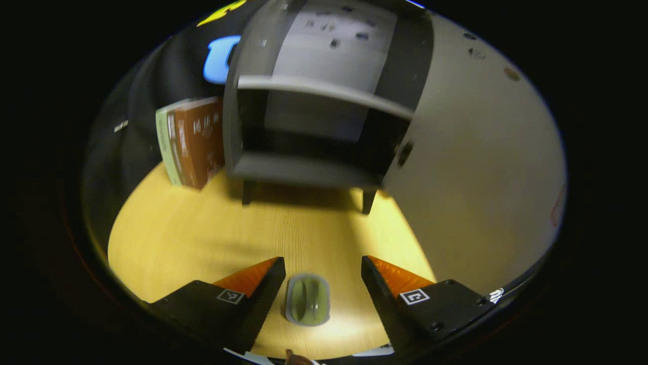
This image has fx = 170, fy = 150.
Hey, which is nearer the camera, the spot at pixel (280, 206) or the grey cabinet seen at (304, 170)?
grey cabinet seen at (304, 170)

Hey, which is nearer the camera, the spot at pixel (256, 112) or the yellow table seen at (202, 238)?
yellow table seen at (202, 238)

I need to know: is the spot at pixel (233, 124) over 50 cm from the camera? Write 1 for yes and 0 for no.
0

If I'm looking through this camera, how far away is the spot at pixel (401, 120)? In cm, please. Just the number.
29.9

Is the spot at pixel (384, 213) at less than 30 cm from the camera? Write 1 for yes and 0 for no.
0

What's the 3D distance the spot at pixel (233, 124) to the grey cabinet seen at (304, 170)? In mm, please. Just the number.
177

